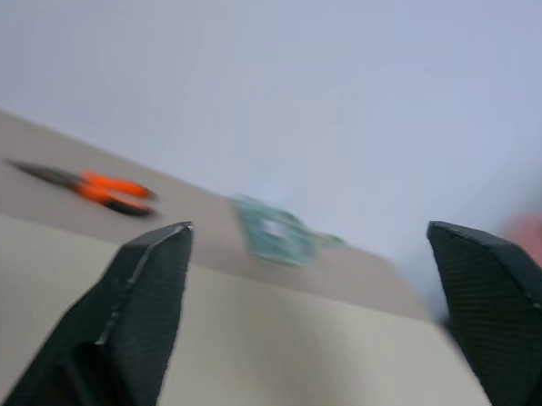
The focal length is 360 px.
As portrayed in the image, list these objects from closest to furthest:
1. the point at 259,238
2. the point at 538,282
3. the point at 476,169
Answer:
the point at 538,282 < the point at 259,238 < the point at 476,169

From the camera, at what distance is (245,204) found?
0.634 metres

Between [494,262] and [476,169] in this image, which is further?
[476,169]

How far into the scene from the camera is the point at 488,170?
0.800 meters

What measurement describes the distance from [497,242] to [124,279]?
77 mm

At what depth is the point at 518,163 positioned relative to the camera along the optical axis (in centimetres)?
80.8

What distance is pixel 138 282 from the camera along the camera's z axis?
6.7 cm

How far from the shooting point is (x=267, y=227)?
0.607 meters

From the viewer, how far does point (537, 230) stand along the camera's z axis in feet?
2.644

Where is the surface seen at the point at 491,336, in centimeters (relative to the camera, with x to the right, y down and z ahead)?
(4.5, 2.7, 7.2)

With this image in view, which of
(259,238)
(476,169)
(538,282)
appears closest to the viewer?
(538,282)

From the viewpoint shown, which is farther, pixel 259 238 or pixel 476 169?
pixel 476 169

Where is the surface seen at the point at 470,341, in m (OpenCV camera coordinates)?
(0.045, 0.031, 0.079)

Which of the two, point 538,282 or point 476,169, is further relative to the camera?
point 476,169

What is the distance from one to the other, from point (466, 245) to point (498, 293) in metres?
0.014

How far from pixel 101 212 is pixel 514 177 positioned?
882mm

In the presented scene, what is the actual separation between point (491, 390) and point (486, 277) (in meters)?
0.023

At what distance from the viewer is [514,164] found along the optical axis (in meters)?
0.809

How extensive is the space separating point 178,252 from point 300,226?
629 mm

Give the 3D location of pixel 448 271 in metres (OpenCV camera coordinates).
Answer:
(0.045, 0.017, 0.090)

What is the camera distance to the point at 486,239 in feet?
0.257

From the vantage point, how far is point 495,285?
0.071 metres
